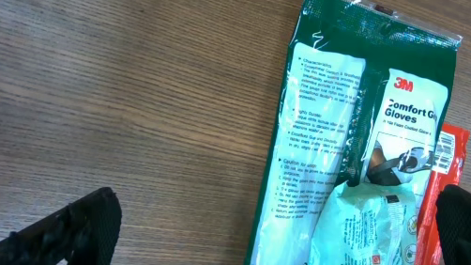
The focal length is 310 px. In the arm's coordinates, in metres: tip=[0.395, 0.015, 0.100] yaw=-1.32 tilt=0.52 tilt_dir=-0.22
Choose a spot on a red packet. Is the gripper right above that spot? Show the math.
Red packet: pixel (446, 174)
Spot straight below the gripper: (235, 147)
Offset right in the image ~ 0.166 m
Offset up in the image ~ -0.025 m
Image right, in the arm's axes = (cos(yaw), sin(yaw)) = (cos(-1.32), sin(-1.32)) = (0.248, -0.969)
Image up, in the arm's axes = (-sin(yaw), cos(yaw)) = (0.969, 0.248)
Move = offset right * image right + offset up * image up = 0.166 * (0.248, -0.969) + (-0.025) * (0.969, 0.248) = (0.017, -0.167) m
New position = tip + move = (0.395, 0.015) + (0.017, -0.167) = (0.412, -0.152) m
Distance to move = sqrt(0.017**2 + (-0.167)**2) = 0.168 m
Lined up (within 0.02 m)? 0.168 >= 0.02, so no
